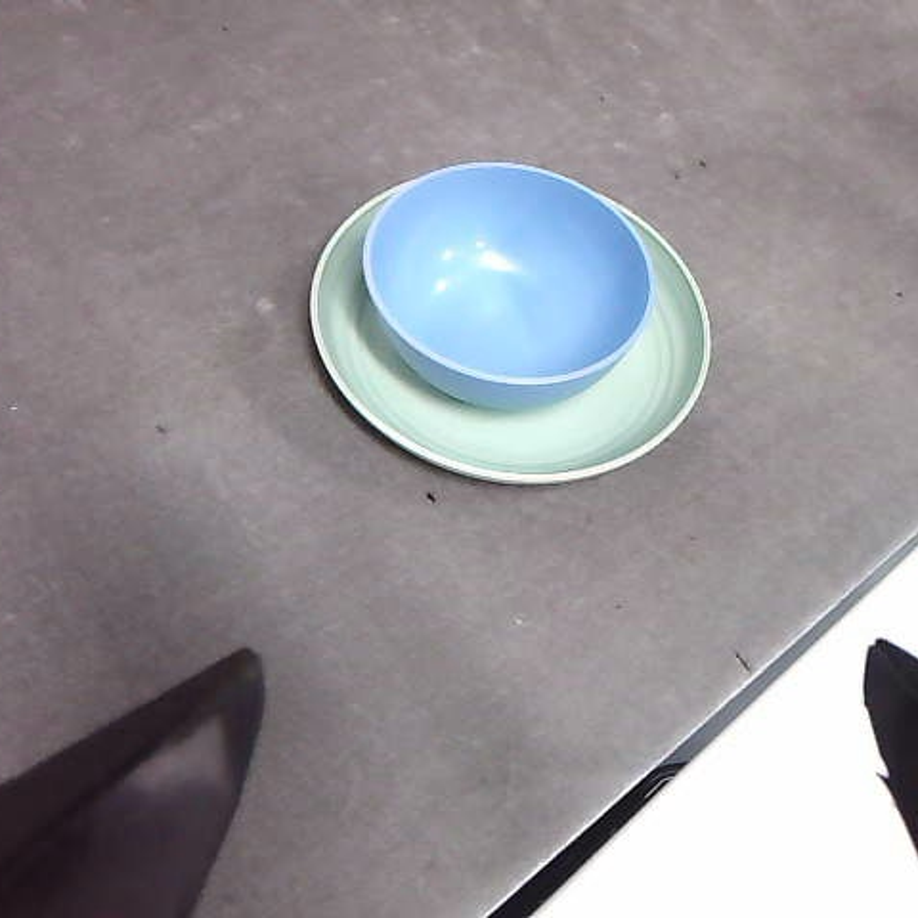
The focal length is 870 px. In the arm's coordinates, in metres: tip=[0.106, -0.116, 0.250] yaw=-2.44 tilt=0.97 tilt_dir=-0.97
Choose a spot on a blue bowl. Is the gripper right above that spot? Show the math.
Blue bowl: at (507, 278)
Where the gripper would land: (476, 910)
Gap right in the picture ~ -0.002 m
Gap up in the picture ~ 0.299 m
Picture right, in the arm's axes = (cos(yaw), sin(yaw)) = (cos(-2.44), sin(-2.44)) = (-0.764, -0.645)
Picture up, in the arm's axes = (-sin(yaw), cos(yaw)) = (0.645, -0.764)
Move = gap right * picture right + gap up * picture up = -0.002 * (-0.764, -0.645) + 0.299 * (0.645, -0.764) = (0.194, -0.227) m
New position = tip + move = (0.106, -0.116) + (0.194, -0.227) = (0.300, -0.343) m
Length of the move = sqrt(0.194**2 + (-0.227)**2) = 0.299 m
Lined up (within 0.02 m)? 0.299 >= 0.02, so no
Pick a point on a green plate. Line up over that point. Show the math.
Green plate: at (576, 438)
Where the gripper would land: (476, 910)
Gap right in the picture ~ 0.037 m
Gap up in the picture ~ 0.206 m
Picture right, in the arm's axes = (cos(yaw), sin(yaw)) = (cos(-2.44), sin(-2.44)) = (-0.764, -0.645)
Picture up, in the arm's axes = (-sin(yaw), cos(yaw)) = (0.645, -0.764)
Move = gap right * picture right + gap up * picture up = 0.037 * (-0.764, -0.645) + 0.206 * (0.645, -0.764) = (0.105, -0.181) m
New position = tip + move = (0.106, -0.116) + (0.105, -0.181) = (0.211, -0.297) m
Length of the move = sqrt(0.105**2 + (-0.181)**2) = 0.209 m
Lined up to begin with (within 0.02 m)? 0.209 >= 0.02, so no
